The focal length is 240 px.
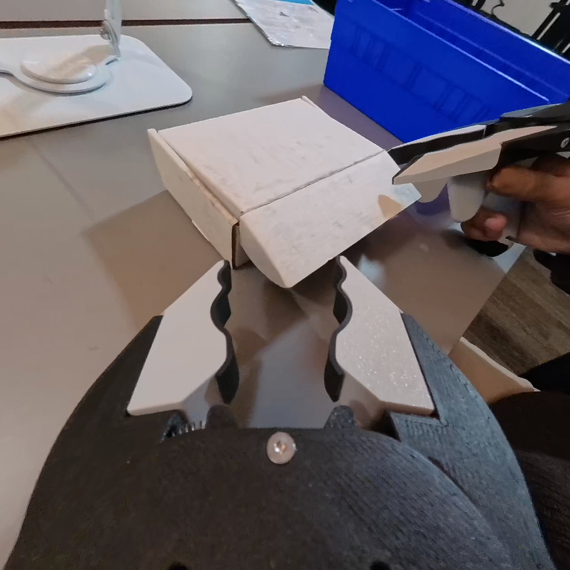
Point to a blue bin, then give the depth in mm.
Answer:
[432, 77], 275 mm

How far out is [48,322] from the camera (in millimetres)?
149

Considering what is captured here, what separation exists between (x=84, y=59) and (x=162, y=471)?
1.348 ft

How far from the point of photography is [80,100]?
24.4 cm

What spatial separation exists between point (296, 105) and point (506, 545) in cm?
27.3

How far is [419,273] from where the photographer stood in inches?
9.06

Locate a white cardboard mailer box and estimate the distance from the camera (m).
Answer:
(262, 154), 0.171 m

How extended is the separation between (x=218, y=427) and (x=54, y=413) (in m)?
0.135

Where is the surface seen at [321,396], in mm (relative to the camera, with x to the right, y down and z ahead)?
(25, 75, 160)

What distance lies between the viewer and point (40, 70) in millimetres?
240

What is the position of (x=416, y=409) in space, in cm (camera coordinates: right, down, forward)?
(3.4, 3.2, 6.1)

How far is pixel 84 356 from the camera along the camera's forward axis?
144mm

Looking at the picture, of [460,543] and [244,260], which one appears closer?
[460,543]

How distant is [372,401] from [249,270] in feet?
0.484

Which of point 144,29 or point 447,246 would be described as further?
point 144,29

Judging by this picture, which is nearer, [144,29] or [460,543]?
[460,543]

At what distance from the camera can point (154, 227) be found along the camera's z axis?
19.6 cm

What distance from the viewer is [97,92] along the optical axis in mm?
256

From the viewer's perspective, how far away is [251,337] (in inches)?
6.67
